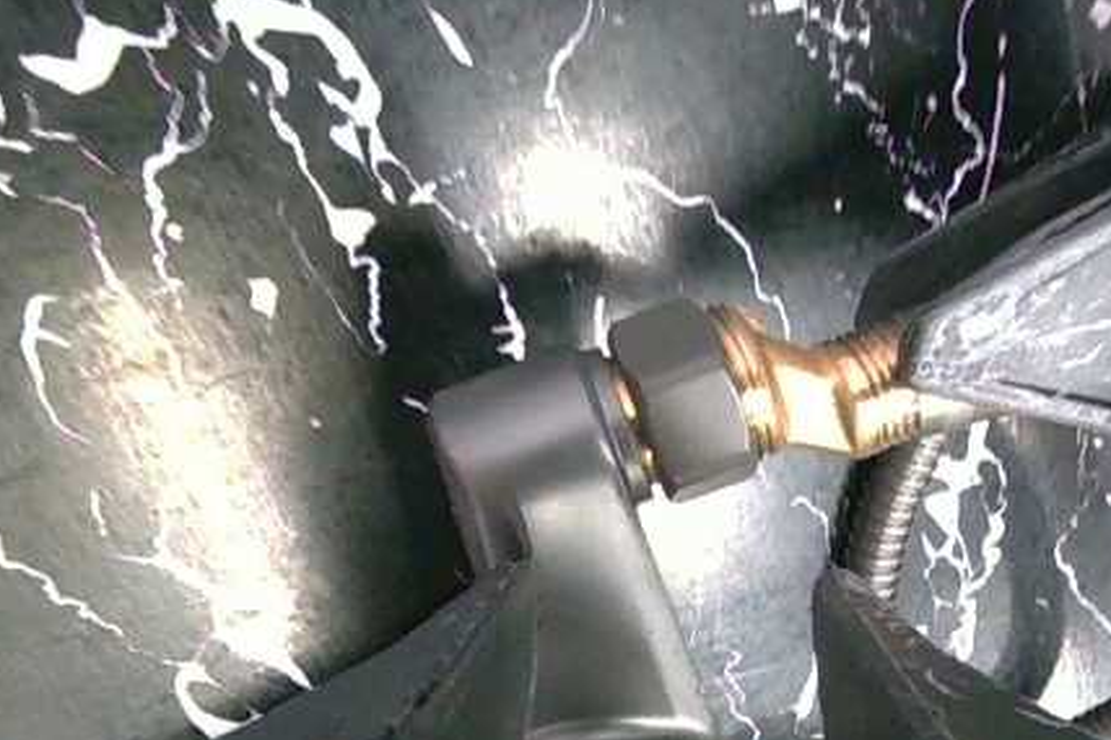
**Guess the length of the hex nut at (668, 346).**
It comes to about 3.0 centimeters.

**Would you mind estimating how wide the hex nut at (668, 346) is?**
Roughly 1.5 centimeters.

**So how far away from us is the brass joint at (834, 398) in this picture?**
Depth: 16.0 centimeters.

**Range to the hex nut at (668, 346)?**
The depth is 15.5 centimeters.

